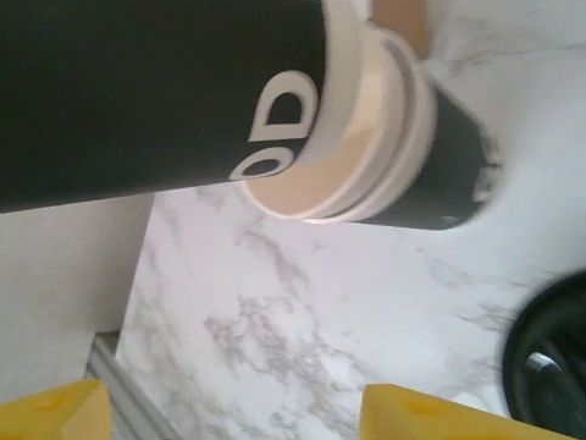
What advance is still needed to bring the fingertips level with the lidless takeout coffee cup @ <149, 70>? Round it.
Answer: around 4 cm
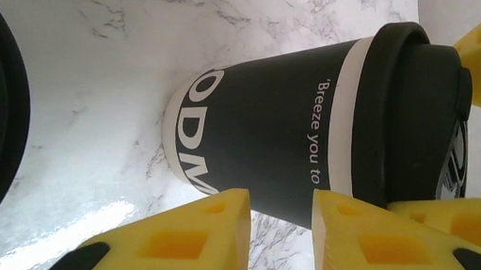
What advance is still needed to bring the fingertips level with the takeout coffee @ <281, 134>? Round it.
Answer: around 3 cm
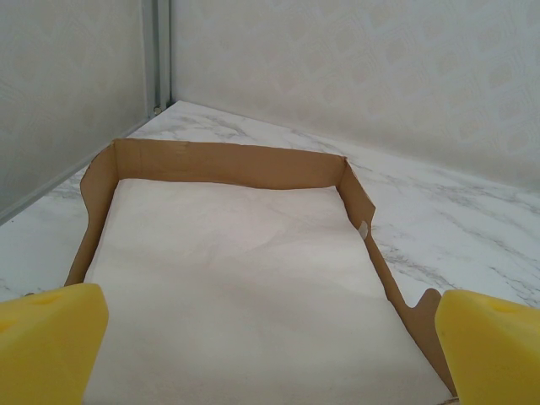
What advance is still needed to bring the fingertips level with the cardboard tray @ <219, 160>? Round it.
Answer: around 20 cm
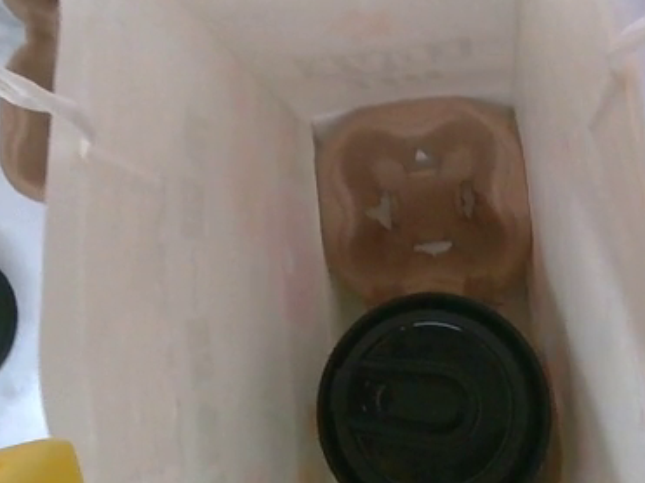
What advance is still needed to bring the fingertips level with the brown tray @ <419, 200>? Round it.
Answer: around 28 cm
